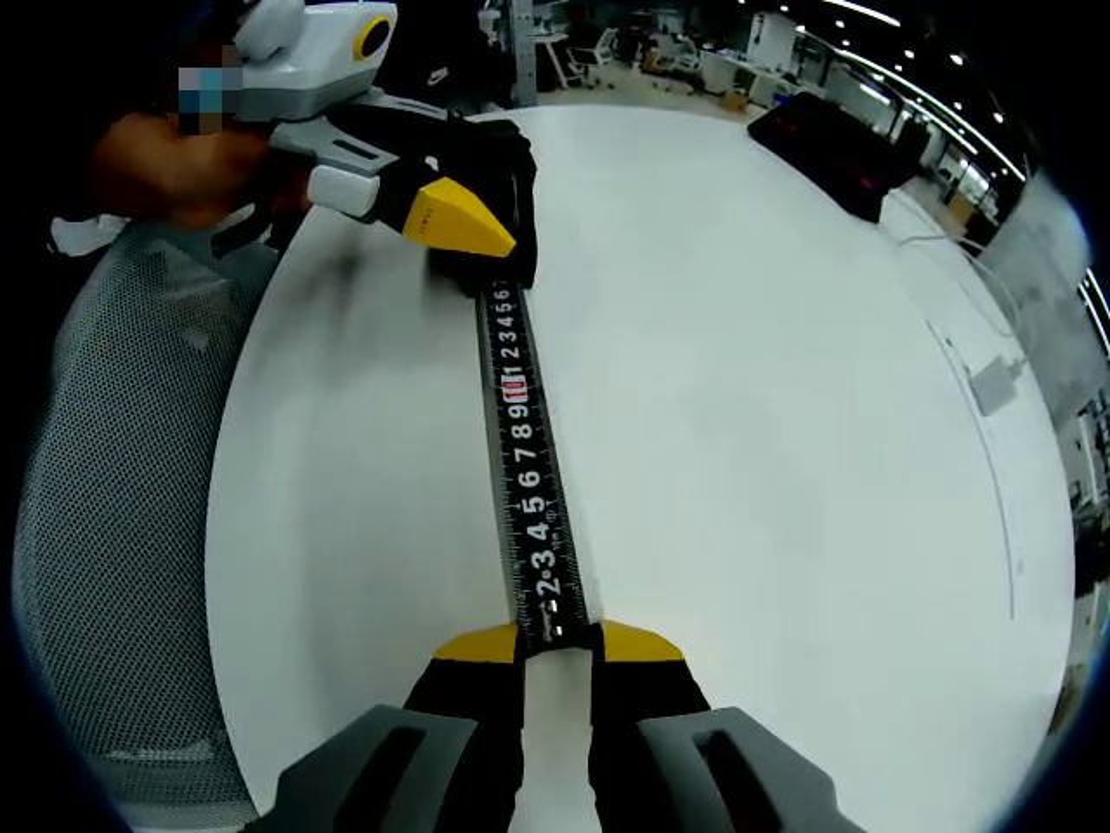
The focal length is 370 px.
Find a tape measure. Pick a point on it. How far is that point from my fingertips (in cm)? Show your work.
Where the fingertips would meet: at (569, 609), depth ≈ 12.5 cm
Tape measure: at (538, 542), depth ≈ 11.6 cm
Ahead = object depth - fingertip depth = 11.6 - 12.5 = -0.9 cm
Right of the fingertips ≈ -1.0 cm
Down from the fingertips ≈ -2.9 cm
Total distance = √(ahead² + right² + down²) = √((-0.9)² + (-1.0)² + (-2.9)²) = 3.2 cm
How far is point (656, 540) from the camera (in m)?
0.138
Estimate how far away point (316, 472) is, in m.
0.153
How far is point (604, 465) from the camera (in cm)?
15.0
